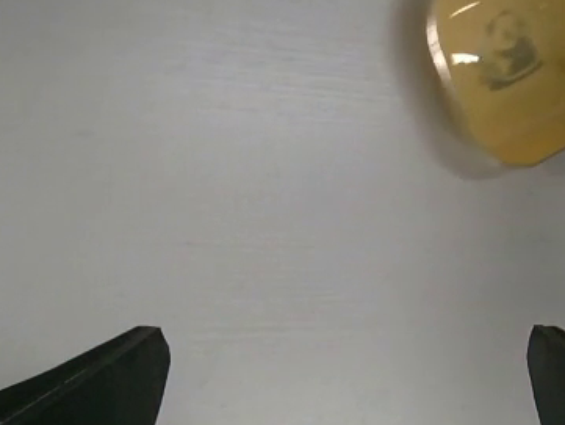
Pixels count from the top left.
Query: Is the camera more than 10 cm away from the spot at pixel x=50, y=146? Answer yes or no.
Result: Yes.
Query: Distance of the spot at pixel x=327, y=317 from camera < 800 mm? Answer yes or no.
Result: Yes.
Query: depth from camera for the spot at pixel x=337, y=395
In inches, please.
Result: 15.8 in.
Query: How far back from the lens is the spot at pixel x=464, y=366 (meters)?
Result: 0.433 m.
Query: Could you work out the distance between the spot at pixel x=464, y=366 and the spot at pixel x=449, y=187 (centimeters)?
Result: 13.2 cm.
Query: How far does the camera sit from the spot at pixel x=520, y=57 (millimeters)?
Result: 432 mm.
